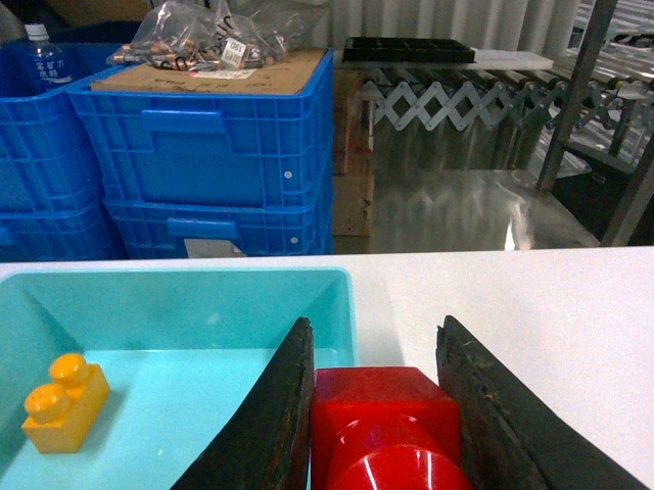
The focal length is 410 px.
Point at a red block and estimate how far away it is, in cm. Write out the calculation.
Location: (384, 413)
Opposite edges: (312, 428), (460, 428)
Size in pixels = 460 − 312 = 148 px
True size ≈ 2.9 cm
Distance from the camera = focal length × true size ÷ size in pixels = 410 × 2.9 ÷ 148 = 8.0 cm
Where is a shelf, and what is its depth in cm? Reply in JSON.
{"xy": [578, 97], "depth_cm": 115.7}
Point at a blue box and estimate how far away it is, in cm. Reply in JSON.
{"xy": [347, 306], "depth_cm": 34.3}
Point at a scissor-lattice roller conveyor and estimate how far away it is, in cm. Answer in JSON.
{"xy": [460, 97], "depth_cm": 138.8}
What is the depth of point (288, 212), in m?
0.583
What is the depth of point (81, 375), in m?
0.339
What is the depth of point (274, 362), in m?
0.082
